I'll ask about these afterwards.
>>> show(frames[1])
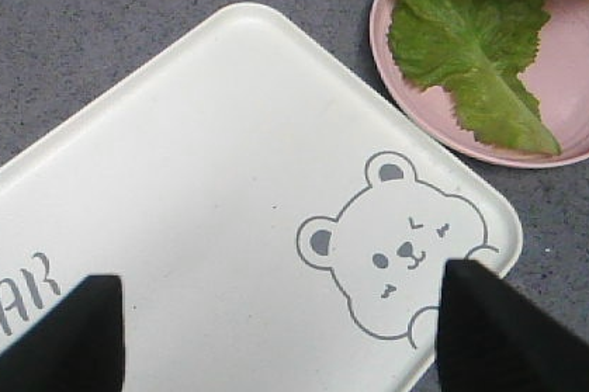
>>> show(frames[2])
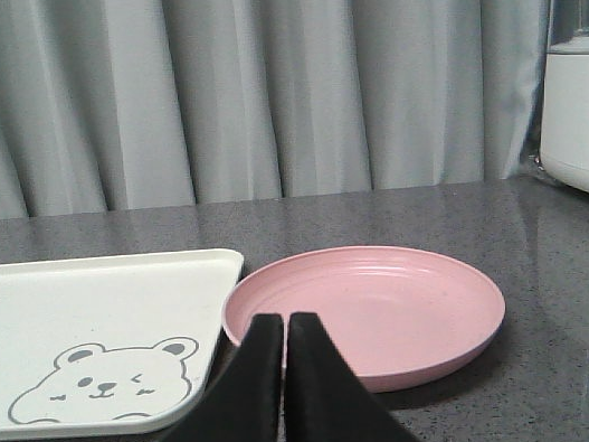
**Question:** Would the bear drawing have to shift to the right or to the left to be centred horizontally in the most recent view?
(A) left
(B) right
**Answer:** (B) right

